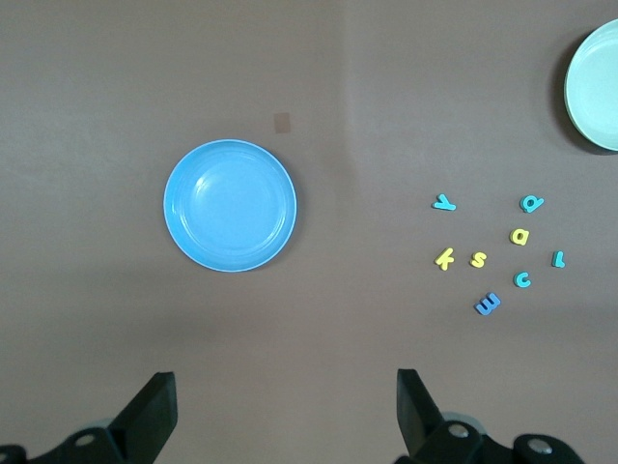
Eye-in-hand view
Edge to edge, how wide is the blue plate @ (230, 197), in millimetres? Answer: About 198 millimetres, judging by the image.
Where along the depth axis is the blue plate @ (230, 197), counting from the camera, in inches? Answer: 22.7 inches from the camera.
